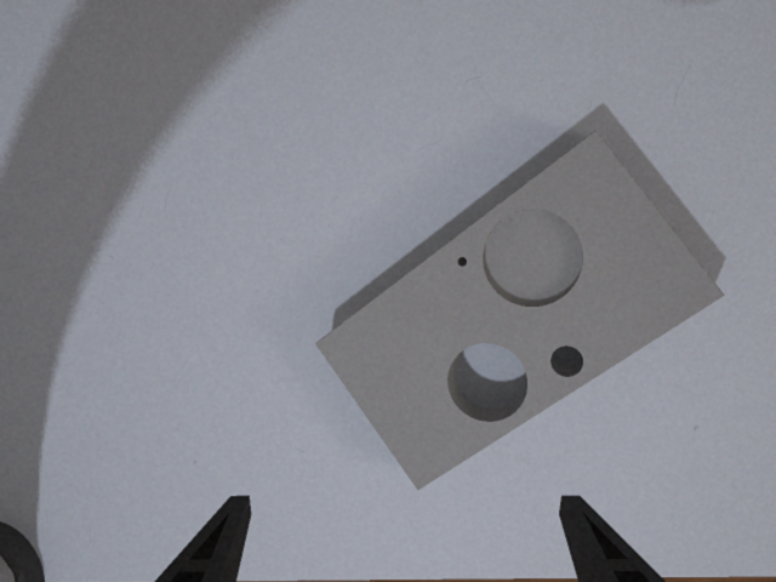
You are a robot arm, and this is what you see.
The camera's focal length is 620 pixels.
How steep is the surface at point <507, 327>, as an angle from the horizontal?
0°.

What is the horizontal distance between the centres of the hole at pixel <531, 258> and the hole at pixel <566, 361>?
5.9 centimetres.

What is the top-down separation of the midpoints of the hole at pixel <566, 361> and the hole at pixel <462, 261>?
7.9 centimetres.

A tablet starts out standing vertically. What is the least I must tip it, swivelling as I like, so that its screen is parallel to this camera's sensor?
74°.

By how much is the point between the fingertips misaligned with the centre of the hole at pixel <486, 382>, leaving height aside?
3.0 centimetres.

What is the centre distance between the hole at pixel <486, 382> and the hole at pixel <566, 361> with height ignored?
4.5 centimetres.

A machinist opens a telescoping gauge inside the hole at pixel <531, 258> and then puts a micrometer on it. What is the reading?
5.3 centimetres.

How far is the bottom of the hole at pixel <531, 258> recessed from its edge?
0.5 centimetres.

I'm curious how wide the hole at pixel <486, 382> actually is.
4.5 centimetres.

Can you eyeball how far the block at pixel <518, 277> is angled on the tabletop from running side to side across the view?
37°.

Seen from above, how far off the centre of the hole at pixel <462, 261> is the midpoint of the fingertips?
4.6 centimetres.

